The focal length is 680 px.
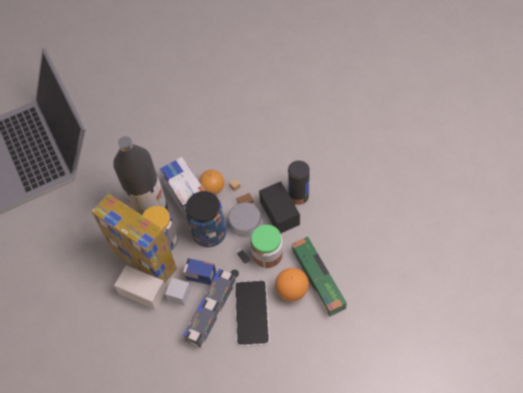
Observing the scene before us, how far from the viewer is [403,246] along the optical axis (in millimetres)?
1662

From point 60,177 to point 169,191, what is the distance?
11.79 inches

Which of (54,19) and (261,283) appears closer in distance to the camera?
(261,283)

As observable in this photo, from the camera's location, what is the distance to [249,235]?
1685mm

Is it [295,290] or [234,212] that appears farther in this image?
[234,212]

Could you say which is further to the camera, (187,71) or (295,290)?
(187,71)

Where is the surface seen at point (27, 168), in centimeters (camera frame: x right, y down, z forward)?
(-62.7, -7.6, 181.8)

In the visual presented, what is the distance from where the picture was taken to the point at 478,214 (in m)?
1.698

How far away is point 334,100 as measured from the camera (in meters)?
1.901

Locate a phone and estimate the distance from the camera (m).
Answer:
(252, 313), 1.584 m

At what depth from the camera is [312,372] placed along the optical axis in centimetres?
151.6

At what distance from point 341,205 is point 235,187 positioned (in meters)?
0.274

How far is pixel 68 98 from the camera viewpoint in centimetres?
171.5

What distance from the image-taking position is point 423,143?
71.38 inches

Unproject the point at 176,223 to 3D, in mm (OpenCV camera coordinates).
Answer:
(-215, 68, 1726)

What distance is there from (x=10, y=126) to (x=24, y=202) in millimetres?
257

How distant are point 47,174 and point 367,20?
103.5 centimetres

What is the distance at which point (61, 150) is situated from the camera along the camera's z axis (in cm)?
181.8

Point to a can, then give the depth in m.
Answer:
(298, 182), 1.636 m
